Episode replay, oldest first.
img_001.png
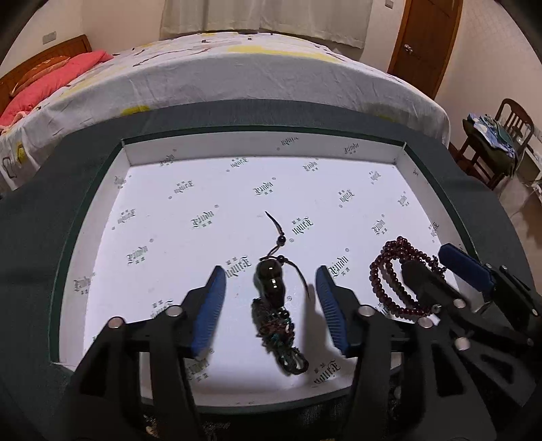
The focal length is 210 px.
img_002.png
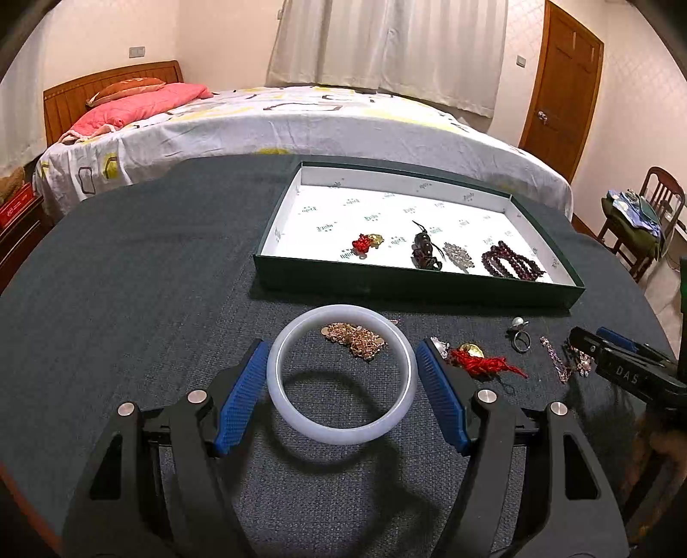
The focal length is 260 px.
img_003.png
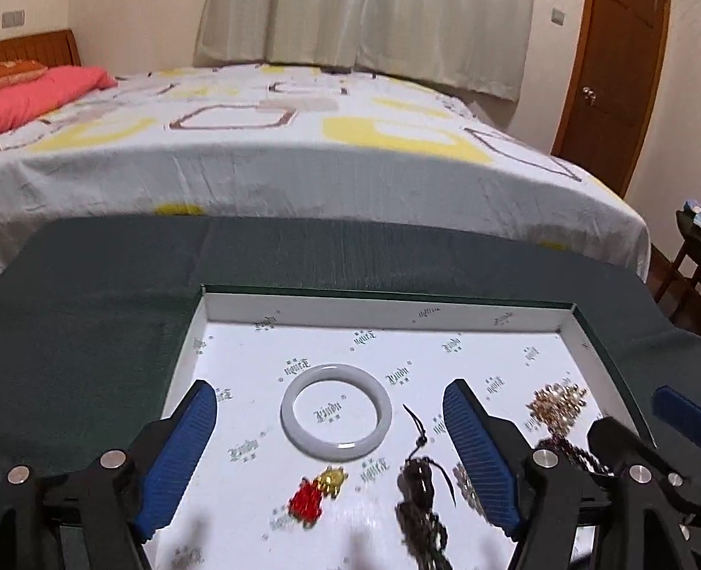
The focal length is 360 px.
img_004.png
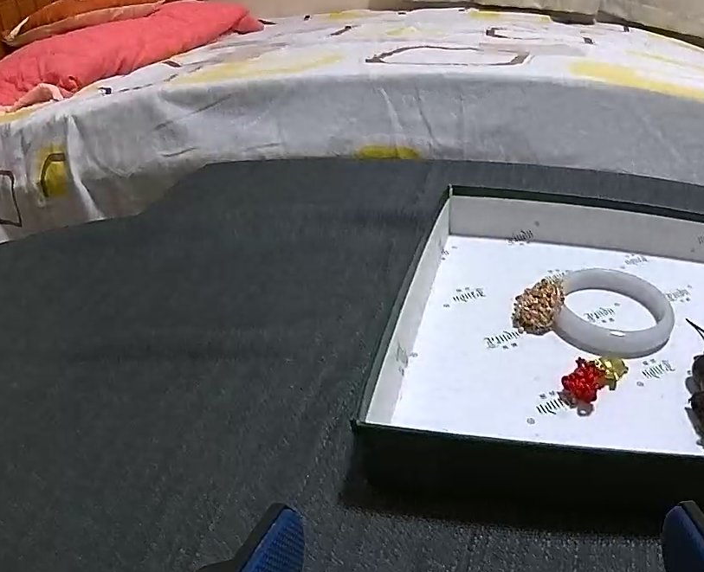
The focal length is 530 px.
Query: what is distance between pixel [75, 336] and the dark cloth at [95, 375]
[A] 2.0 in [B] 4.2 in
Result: A
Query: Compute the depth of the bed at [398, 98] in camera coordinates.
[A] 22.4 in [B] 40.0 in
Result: A
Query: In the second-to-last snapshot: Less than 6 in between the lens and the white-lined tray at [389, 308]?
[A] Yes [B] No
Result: B
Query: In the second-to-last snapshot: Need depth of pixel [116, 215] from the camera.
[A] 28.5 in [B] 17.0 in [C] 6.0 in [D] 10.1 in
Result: B
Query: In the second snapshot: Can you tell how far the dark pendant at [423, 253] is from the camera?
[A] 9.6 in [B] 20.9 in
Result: A
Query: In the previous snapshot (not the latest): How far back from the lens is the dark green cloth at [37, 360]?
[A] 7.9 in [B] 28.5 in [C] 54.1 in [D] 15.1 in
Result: A
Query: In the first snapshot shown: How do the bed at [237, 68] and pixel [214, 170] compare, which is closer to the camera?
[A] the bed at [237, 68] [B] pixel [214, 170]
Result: B
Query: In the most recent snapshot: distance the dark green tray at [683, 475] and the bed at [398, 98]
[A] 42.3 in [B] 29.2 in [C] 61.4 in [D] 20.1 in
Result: D
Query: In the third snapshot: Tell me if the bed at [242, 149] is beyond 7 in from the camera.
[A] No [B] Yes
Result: B
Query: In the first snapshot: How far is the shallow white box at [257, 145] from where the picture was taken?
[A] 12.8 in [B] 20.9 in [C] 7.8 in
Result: C
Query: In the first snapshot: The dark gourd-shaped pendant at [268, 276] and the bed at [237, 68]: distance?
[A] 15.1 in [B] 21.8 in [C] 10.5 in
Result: A
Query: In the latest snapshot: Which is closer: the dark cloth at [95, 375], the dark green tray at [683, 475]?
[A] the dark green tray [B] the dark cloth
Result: A
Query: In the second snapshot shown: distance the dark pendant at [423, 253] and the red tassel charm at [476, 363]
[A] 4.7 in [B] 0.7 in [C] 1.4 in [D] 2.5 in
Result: A
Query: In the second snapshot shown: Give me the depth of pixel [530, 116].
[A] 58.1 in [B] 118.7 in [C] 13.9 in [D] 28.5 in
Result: A
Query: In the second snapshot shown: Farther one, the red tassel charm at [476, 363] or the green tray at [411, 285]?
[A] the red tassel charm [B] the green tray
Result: B
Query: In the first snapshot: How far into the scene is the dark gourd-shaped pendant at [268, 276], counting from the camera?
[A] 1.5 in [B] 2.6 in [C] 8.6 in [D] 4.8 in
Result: D
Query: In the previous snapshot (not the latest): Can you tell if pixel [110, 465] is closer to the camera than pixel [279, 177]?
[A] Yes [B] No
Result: A
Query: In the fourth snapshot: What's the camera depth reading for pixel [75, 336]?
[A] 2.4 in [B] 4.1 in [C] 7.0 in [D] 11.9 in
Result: D
